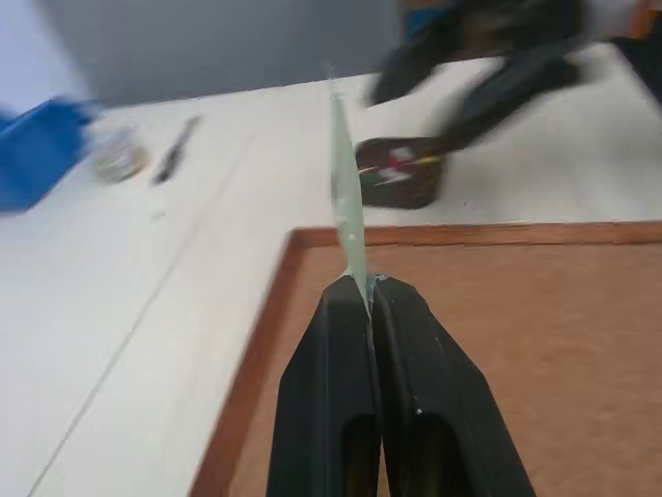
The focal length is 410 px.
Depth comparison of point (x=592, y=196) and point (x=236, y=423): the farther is point (x=592, y=196).
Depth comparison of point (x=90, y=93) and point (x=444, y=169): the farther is point (x=90, y=93).
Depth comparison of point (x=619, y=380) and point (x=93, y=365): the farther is point (x=93, y=365).
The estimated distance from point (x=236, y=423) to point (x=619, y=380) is 7.5 inches.
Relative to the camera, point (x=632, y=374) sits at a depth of 7.5 inches.
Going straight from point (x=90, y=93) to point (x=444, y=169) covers 29.6 inches.
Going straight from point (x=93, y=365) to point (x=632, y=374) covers 12.4 inches.
